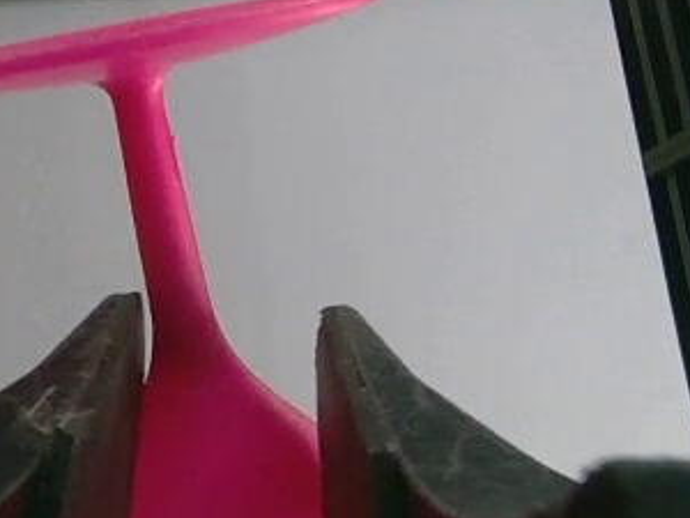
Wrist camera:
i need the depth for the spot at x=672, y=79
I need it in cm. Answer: 282.3
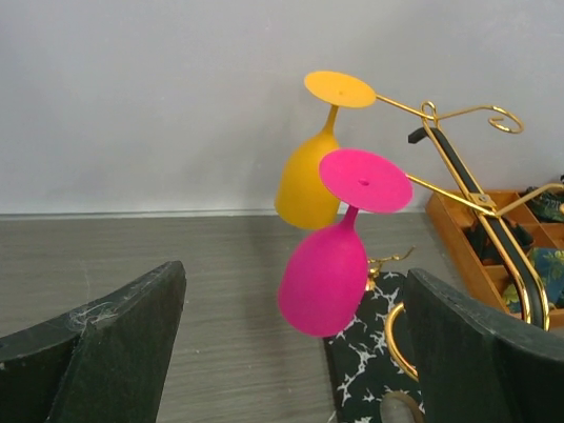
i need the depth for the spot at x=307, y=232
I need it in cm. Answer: 67.2
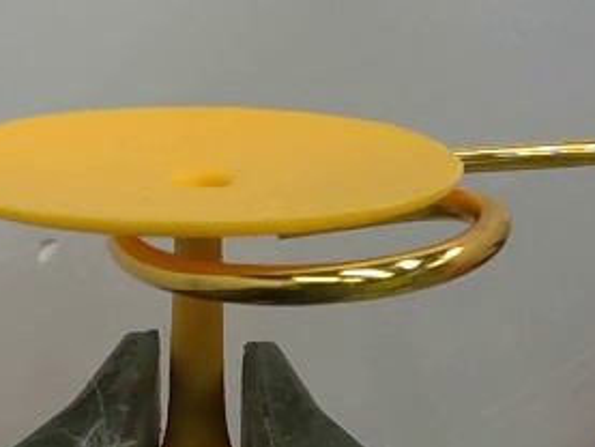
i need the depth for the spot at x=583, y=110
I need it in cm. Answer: 38.1
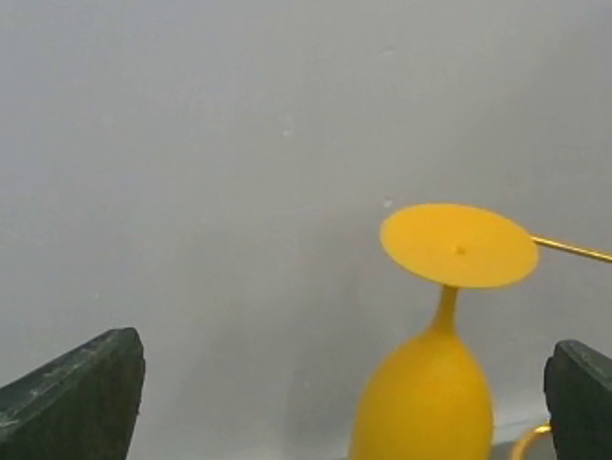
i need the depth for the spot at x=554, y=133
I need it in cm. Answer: 47.9
